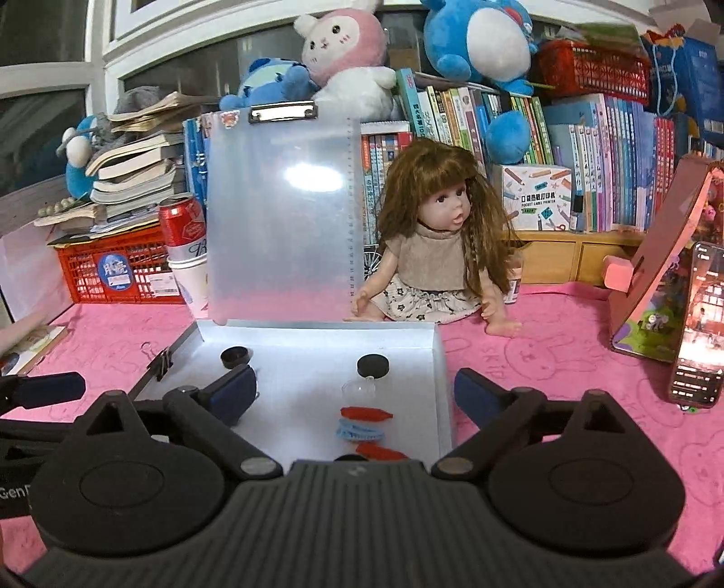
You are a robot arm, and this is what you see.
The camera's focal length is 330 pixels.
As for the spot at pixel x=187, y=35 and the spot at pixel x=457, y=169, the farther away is the spot at pixel x=187, y=35.
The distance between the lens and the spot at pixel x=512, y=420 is 71 mm.
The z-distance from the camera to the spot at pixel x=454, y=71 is 412 mm.
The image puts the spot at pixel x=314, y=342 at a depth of 383 mm.
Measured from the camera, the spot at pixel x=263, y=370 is 350 mm away.
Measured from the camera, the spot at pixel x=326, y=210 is 449 mm away.
